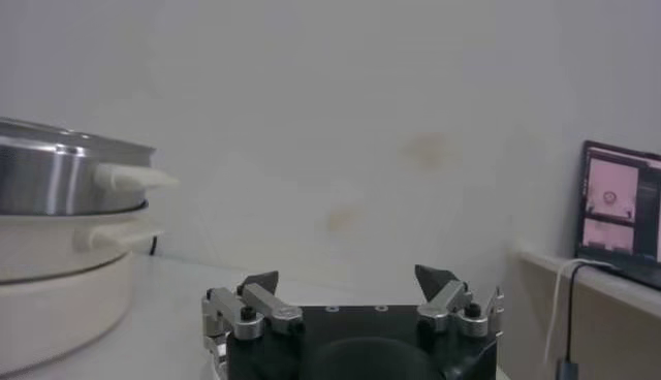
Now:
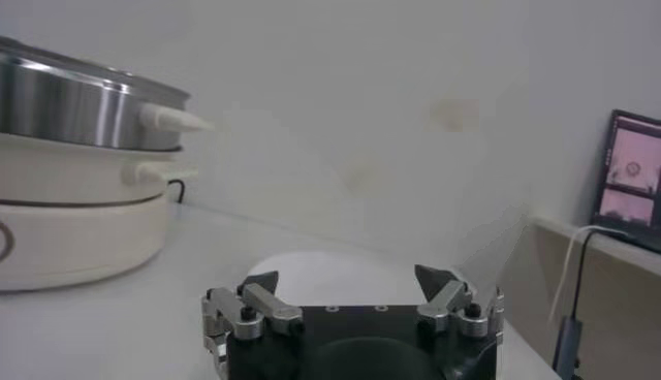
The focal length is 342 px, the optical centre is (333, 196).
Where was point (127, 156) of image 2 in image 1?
[80, 222]
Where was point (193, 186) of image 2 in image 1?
[166, 237]
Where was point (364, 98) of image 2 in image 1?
[340, 140]
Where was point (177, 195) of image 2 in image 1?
[149, 247]
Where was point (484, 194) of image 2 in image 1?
[467, 230]
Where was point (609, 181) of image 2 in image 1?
[588, 211]
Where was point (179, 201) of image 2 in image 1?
[151, 253]
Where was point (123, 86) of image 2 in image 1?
[78, 149]
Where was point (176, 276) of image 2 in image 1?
[140, 345]
